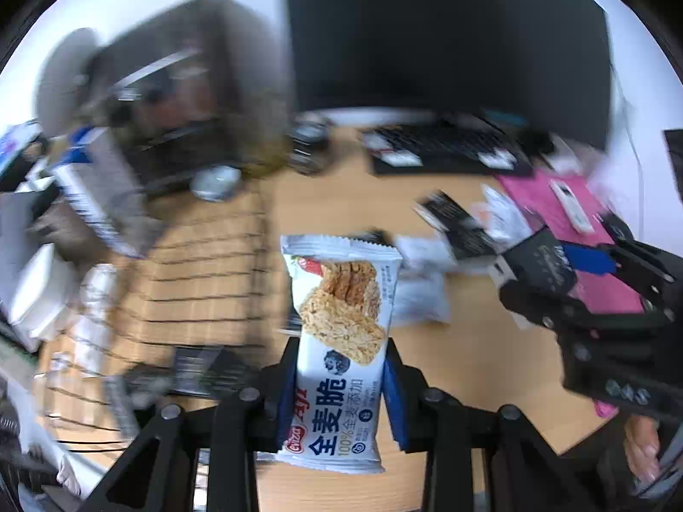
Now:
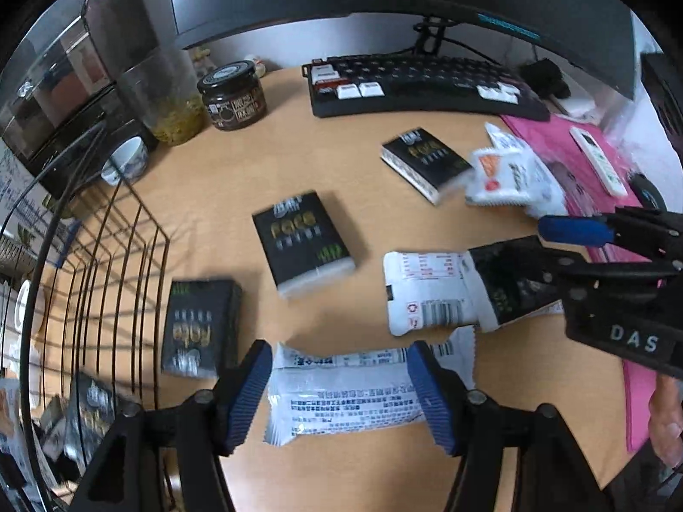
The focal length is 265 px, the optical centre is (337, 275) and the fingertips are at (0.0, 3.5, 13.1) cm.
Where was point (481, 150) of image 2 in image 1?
[478, 205]
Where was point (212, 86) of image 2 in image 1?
[305, 144]
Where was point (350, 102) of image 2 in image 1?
[394, 168]
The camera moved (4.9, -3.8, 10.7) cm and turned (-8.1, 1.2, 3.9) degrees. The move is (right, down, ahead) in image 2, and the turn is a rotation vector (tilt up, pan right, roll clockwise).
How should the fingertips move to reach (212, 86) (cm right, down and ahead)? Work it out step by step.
Same point in image 1: (305, 144)
Lens distortion: too large to triangulate
Estimated depth ≈ 18.8 cm
Right of the camera ≈ -12.2 cm
Down from the camera ≈ -18.5 cm
Offset = (right, down, depth) − fingertips = (-12.2, -18.5, 18.8) − (0.0, 3.5, 13.1) = (-12.2, -22.0, 5.7) cm
Is that point where the fingertips would close? no
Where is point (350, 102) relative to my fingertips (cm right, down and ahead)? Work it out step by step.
Same point in image 1: (394, 168)
Lens distortion: too large to triangulate
Estimated depth ≈ 22.2 cm
Right of the camera ≈ 1.2 cm
Down from the camera ≈ -17.2 cm
Offset = (right, down, depth) − fingertips = (1.2, -17.2, 22.2) − (0.0, 3.5, 13.1) = (1.2, -20.7, 9.1) cm
Is that point where the fingertips would close? no
